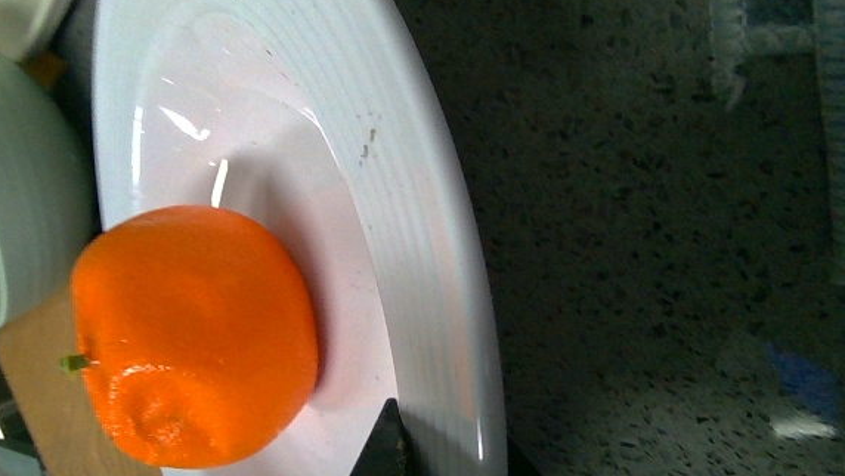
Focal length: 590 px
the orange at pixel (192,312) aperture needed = 5.7cm
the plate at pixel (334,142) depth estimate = 9.0cm
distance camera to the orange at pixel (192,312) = 13.6cm
